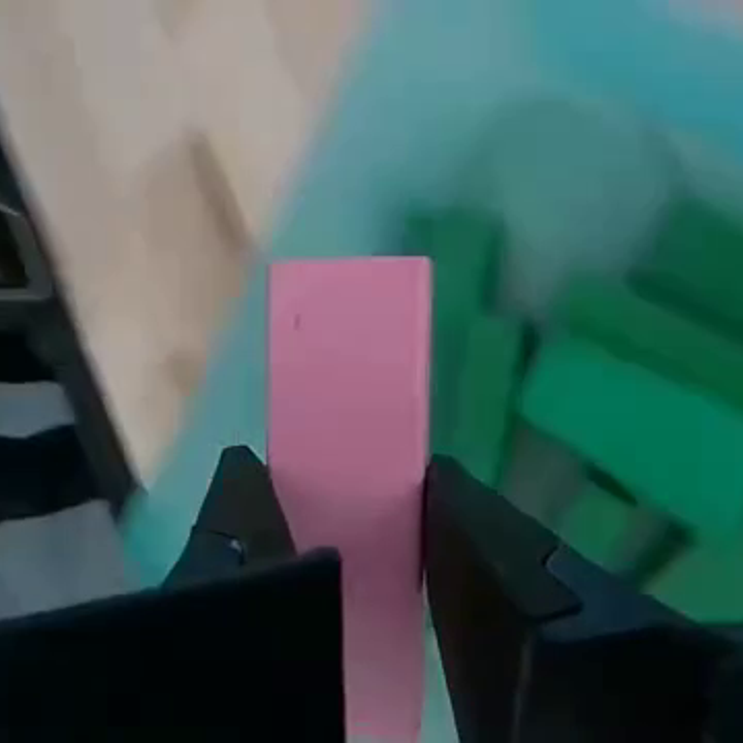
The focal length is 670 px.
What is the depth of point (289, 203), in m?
0.237
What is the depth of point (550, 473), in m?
0.203
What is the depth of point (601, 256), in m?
0.193
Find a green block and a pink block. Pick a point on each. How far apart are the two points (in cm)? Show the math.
Green block: pixel (694, 455), depth ≈ 16.9 cm
Pink block: pixel (349, 306), depth ≈ 10.1 cm
Difference in the image plane ≈ 9.2 cm
Depth difference = 16.9 − 10.1 = 6.8 cm
Total distance = √(difference in the image plane² + depth difference²) = √(9.2² + 6.8²) = 11.4 cm
